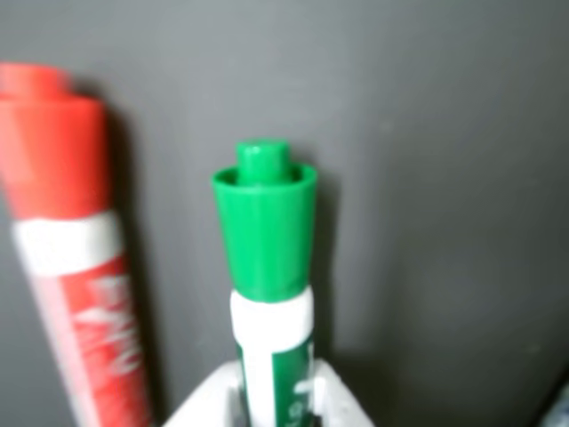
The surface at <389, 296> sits 8.1 cm from the camera.
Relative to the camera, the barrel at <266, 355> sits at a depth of 6.4 cm.
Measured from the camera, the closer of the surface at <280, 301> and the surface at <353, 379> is the surface at <280, 301>.
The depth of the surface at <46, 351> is 12.0 cm.
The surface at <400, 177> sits 6.8 cm from the camera.
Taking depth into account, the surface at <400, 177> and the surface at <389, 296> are 3.2 cm apart.
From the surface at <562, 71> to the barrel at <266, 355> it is 7.8 cm.
